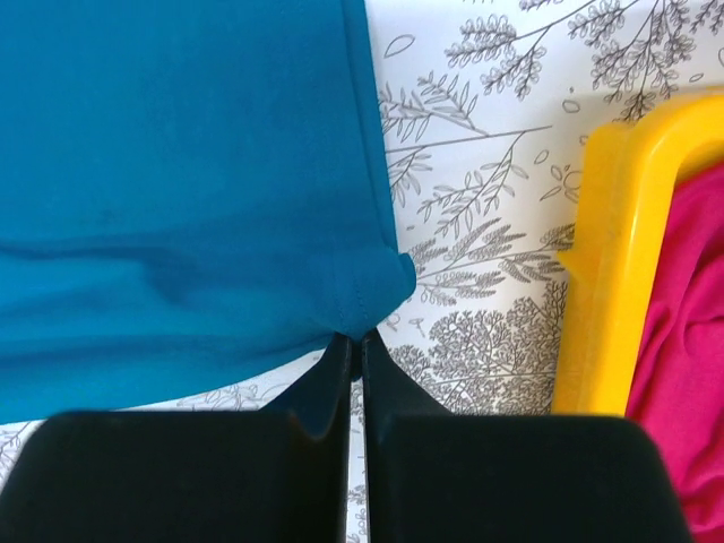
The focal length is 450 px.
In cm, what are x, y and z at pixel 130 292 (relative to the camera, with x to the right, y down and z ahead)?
(-9.8, 0.7, 18.7)

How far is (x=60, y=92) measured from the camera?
0.530 ft

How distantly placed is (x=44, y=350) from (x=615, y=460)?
0.773 feet

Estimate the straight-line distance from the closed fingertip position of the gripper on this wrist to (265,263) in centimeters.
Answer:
5.8

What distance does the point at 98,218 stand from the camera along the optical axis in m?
0.180

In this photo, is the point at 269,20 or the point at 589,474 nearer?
the point at 589,474

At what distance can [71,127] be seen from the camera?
0.548 feet

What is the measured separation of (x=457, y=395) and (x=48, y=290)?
196mm

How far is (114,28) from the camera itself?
0.502ft

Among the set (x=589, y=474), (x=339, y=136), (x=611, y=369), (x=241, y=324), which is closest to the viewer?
(x=589, y=474)

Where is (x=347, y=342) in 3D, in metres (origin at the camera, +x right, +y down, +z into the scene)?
(-0.004, 0.018, 0.125)

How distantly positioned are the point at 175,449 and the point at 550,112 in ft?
0.580

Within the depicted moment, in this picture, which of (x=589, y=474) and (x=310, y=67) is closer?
(x=589, y=474)

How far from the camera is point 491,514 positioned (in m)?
0.029

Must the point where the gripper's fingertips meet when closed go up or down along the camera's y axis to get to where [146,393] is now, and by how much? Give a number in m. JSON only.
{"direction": "down", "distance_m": 0.037}

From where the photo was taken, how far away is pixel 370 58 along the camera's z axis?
0.157 metres

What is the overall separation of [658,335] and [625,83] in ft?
0.328

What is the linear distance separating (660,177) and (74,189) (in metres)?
0.203

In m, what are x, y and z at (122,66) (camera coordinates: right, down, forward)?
(-0.086, -0.076, 0.158)

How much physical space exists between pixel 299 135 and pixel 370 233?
4.7 centimetres

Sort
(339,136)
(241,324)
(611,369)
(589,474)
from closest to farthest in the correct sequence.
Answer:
(589,474)
(611,369)
(339,136)
(241,324)

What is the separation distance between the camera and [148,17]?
0.151 meters

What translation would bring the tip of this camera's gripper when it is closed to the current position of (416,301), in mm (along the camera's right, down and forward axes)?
(26, -8, 55)

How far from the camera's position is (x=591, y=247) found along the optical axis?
16.5 cm

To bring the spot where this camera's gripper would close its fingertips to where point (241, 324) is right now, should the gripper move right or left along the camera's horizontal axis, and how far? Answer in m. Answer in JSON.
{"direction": "left", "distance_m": 0.050}

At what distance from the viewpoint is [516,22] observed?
154 mm

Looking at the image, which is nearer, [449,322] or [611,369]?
[611,369]
